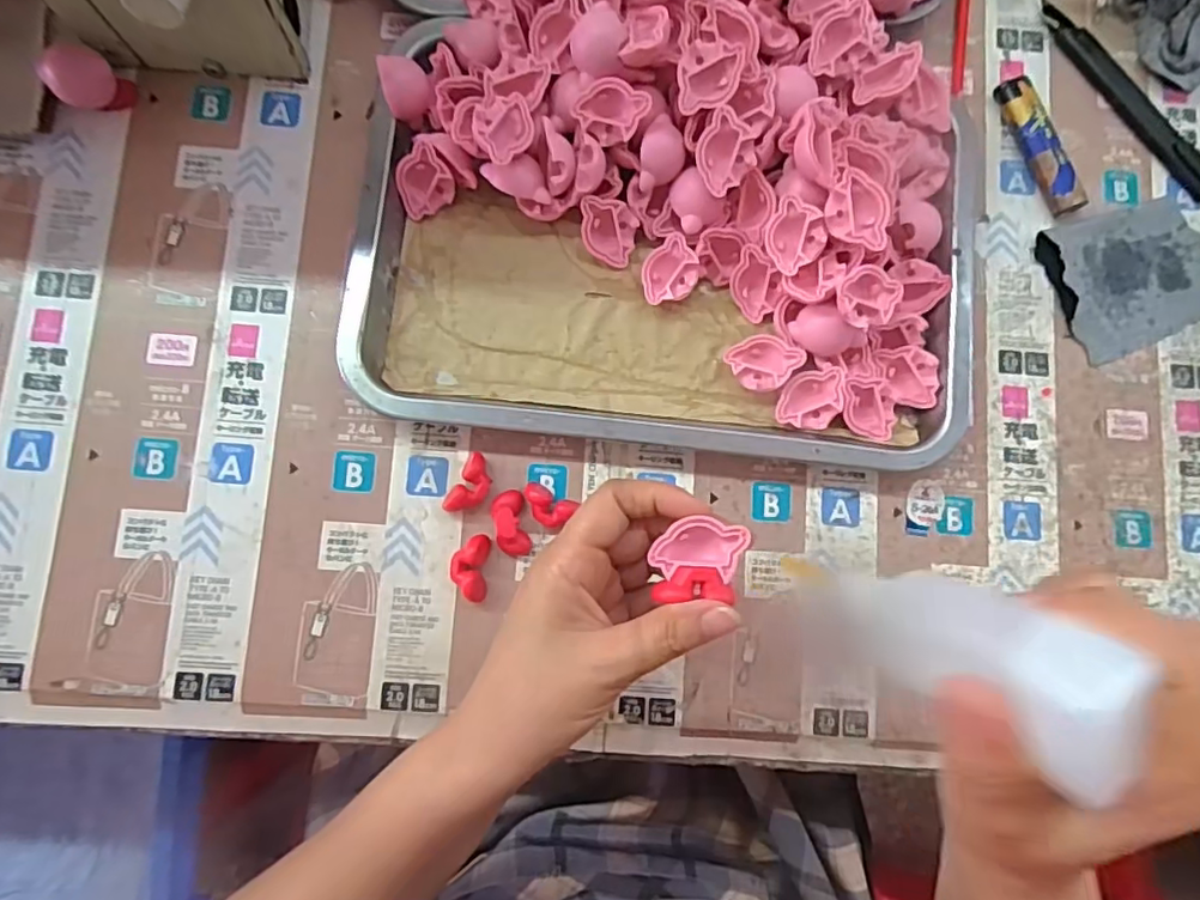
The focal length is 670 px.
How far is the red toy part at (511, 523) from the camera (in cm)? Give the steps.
Edges: (505, 490), (517, 557)
Real size ≈ 3.3 cm
Size in the image = √((517 − 505)² + (557 − 490)²) = 68 px
Depth = focal length × real size / size in the image = 670 × 3.3 / 68 = 32.5 cm
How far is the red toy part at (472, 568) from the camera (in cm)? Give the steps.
Edges: (478, 534), (471, 603)
Real size ≈ 3.4 cm
Size in the image = √((478 − 471)² + (603 − 534)²) = 69 px
Depth = focal length × real size / size in the image = 670 × 3.4 / 69 = 33.0 cm
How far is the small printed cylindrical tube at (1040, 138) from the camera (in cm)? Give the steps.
Edges: (1007, 79), (1073, 212)
Real size ≈ 8.3 cm
Size in the image = √((1073 − 1007)² + (212 − 79)²) = 148 px
Depth = focal length × real size / size in the image = 670 × 8.3 / 148 = 37.6 cm
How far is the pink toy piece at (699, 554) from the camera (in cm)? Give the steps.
Edges: (650, 547), (748, 547)
Real size ≈ 3.8 cm
Size in the image = 748 − 650 = 98 px
Depth = focal length × real size / size in the image = 670 × 3.8 / 98 = 26.0 cm
